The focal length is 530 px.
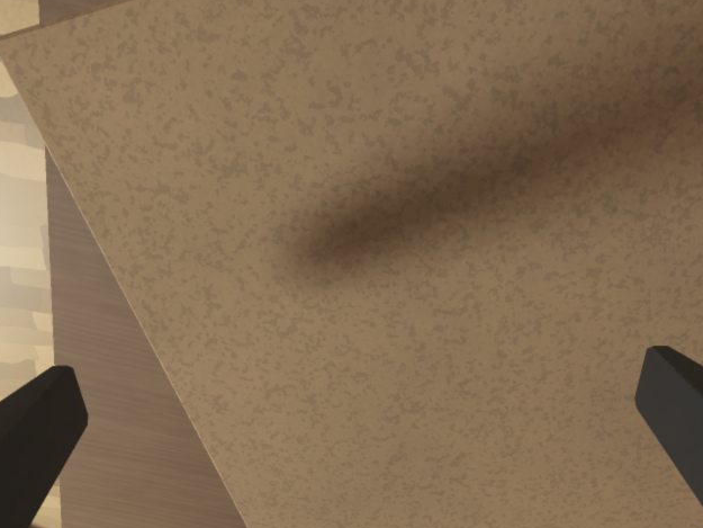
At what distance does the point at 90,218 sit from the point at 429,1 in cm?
7.4

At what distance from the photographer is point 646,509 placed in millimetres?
134

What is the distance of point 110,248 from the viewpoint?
0.350 feet

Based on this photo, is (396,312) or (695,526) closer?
(396,312)

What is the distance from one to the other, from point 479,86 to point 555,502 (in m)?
0.106

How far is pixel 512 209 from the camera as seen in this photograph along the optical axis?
9.8 cm

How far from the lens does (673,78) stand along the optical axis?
0.086m

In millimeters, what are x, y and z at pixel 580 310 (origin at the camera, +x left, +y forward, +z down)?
(-46, 107, 9)

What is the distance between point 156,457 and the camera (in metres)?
0.220

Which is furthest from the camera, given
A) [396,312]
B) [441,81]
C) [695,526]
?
[695,526]

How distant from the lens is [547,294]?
0.348 feet

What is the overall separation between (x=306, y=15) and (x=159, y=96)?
0.029 m

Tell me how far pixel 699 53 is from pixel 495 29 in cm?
3.2

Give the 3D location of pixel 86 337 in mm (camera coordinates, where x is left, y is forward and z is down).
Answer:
(96, 192, 26)

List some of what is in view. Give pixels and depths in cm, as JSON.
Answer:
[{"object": "box", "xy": [402, 240], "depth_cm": 10.2}]

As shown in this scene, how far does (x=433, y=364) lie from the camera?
116 mm

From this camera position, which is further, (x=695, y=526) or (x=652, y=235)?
(x=695, y=526)

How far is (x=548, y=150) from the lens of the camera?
0.303 ft
